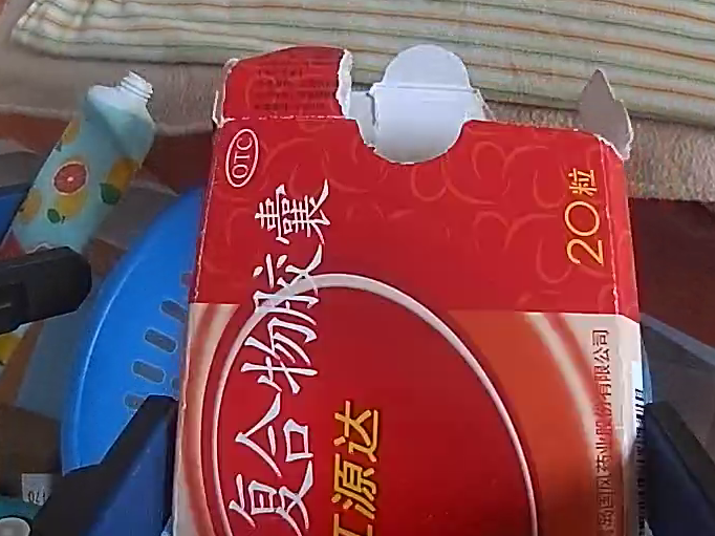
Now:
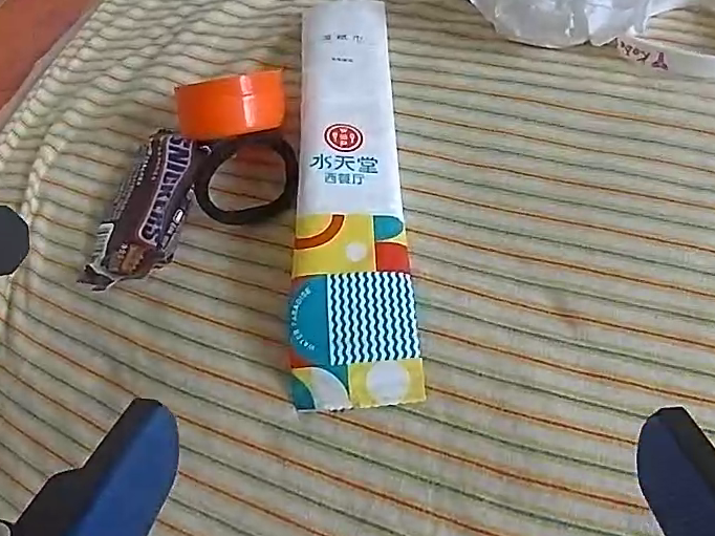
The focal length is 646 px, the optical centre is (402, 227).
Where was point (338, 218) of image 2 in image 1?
out of view
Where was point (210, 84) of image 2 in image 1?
out of view
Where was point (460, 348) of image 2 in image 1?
out of view
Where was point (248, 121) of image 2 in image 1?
out of view
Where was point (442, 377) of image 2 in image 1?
out of view
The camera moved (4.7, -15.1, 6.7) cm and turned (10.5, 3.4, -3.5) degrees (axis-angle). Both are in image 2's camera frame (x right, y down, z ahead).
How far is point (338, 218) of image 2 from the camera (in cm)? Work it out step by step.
Match in image 1: out of view, so can't triangulate
Estimated depth ≈ 22.0 cm
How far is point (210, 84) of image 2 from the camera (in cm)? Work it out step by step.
Match in image 1: out of view, so can't triangulate
Estimated depth ≈ 23.6 cm
